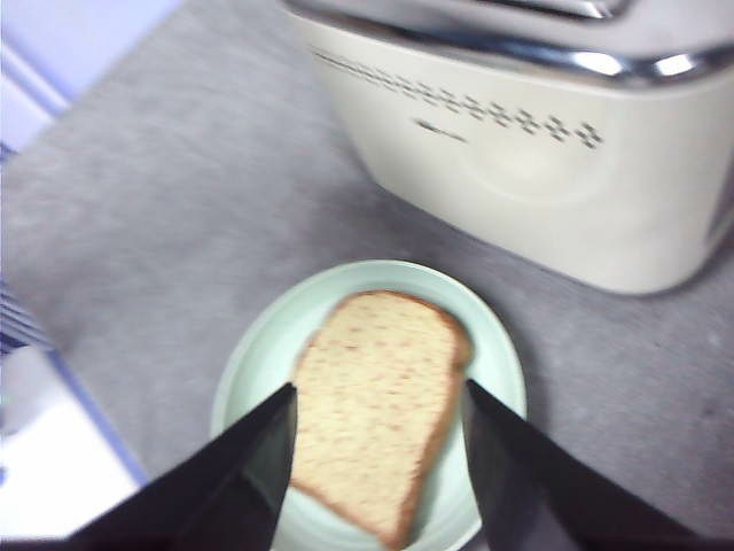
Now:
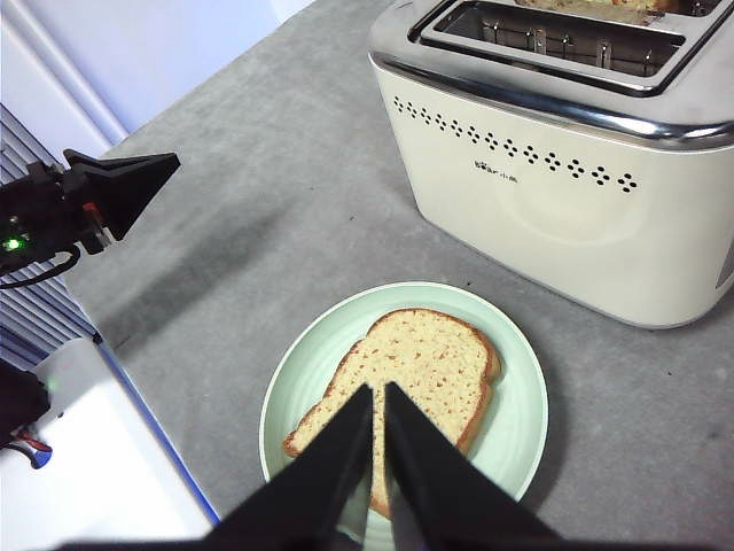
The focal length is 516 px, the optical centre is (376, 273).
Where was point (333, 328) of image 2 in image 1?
[286, 320]
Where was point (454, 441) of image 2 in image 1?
[427, 439]
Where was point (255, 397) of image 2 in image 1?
[212, 401]
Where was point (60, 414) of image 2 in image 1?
[13, 432]
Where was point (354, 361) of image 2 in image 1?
[312, 355]
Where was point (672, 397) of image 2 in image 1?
[661, 370]
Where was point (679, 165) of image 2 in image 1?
[653, 113]
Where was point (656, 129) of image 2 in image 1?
[618, 65]
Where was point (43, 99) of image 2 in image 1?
out of view
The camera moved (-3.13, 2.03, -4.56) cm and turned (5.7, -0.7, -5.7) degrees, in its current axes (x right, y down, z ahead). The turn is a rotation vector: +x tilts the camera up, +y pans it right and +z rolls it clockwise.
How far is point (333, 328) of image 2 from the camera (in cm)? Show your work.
Same point in image 1: (286, 320)
Lens distortion: small
With the camera's turn undone = (286, 320) rotated by (-5.7, 0.7, 5.7) degrees = (284, 363)
Disparity in x = 284 - 333 = -49 px
Pixels from centre = 284 - 376 = -92 px
Depth = (focal length * move right - pixels from centre * move ahead) / disparity = (516 * (-3.13) - (-92) * (-4.56)) / (-49) = (-1615.08 - 419.52) / (-49) = -2034.6 / (-49) = 41.5 cm
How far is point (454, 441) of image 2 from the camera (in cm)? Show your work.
Same point in image 1: (427, 439)
Lens distortion: small
With the camera's turn undone = (427, 439) rotated by (-5.7, 0.7, 5.7) degrees = (415, 503)
Disparity in y = 503 - 441 = 62 px
Pixels from centre = 503 - 273 = 230 px
Depth = (focal length * move down - pixels from centre * move ahead) / disparity = (516 * 2.03 - 230 * (-4.56)) / 62 = (1047.48 - (-1048.8)) / 62 = 2096.28 / 62 = 33.8 cm
